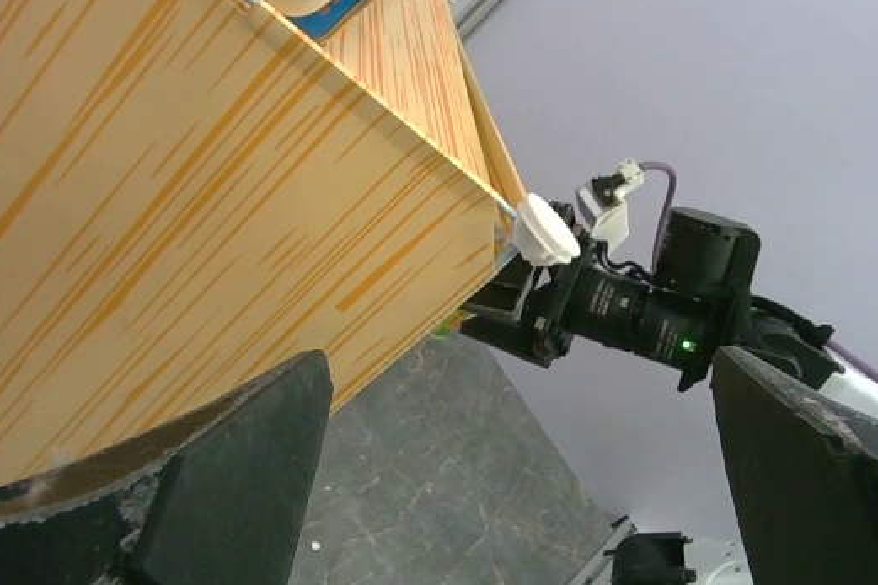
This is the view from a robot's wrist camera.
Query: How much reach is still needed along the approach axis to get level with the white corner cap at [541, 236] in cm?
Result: 11.4 centimeters
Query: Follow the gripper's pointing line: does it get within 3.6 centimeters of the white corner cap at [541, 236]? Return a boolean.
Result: false
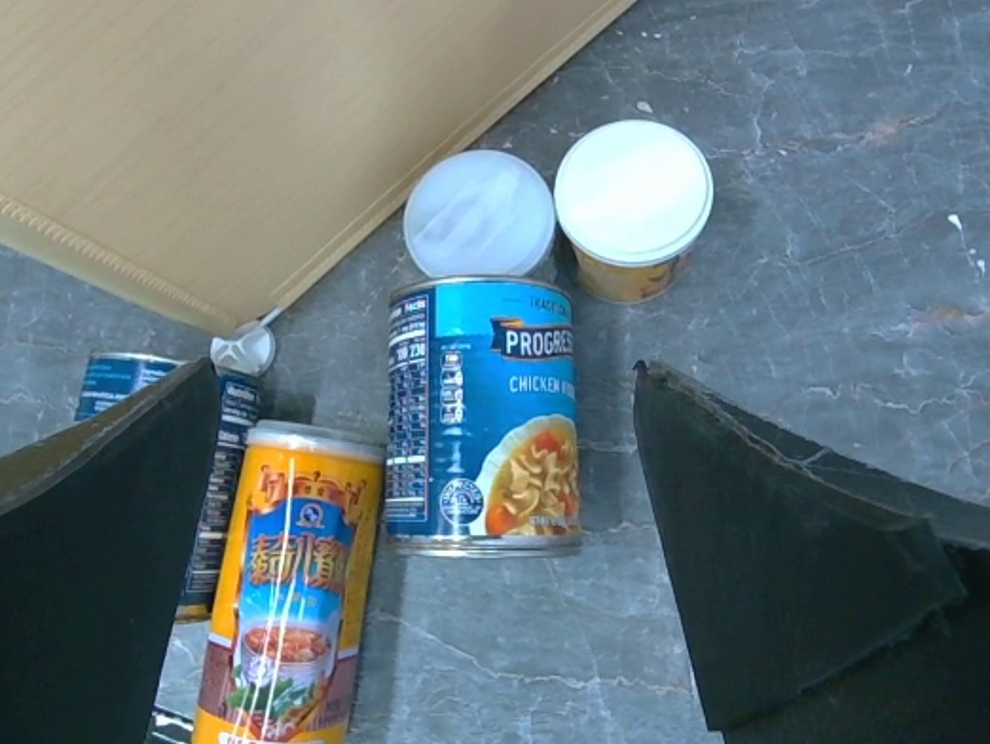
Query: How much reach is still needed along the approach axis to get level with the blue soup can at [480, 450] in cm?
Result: 5.5 centimeters
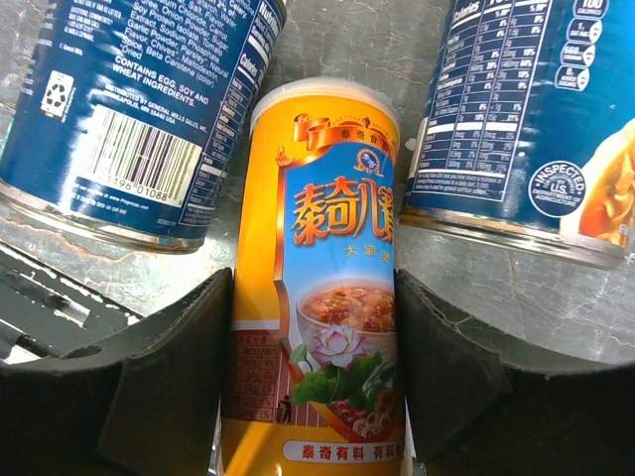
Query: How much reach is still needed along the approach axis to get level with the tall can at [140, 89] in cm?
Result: 4.0 centimeters
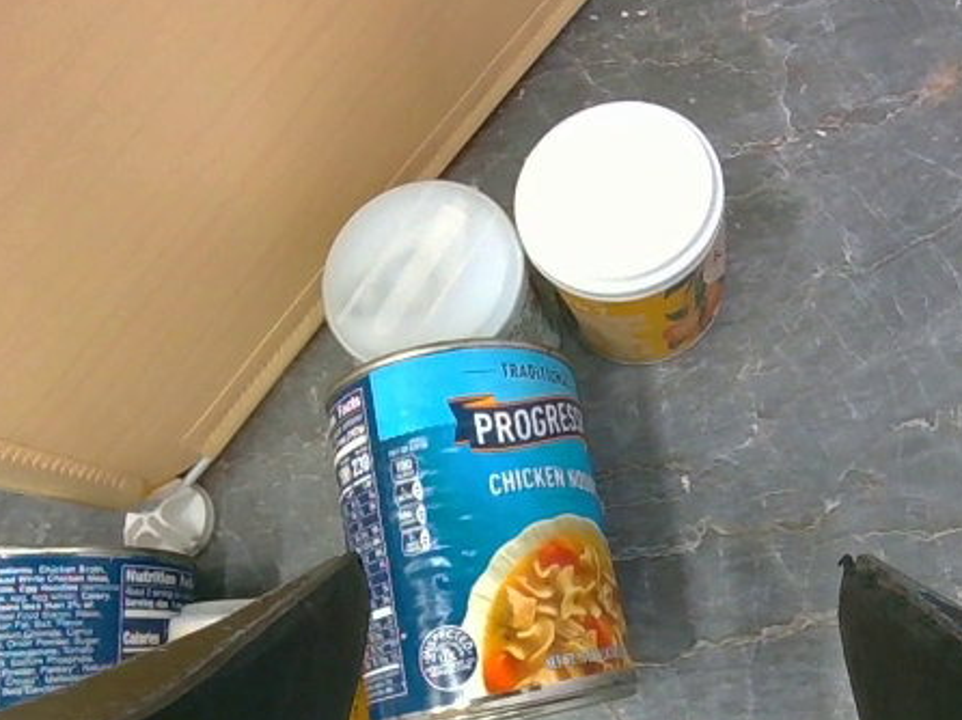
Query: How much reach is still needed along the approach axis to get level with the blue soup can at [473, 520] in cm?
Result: 6.2 centimeters
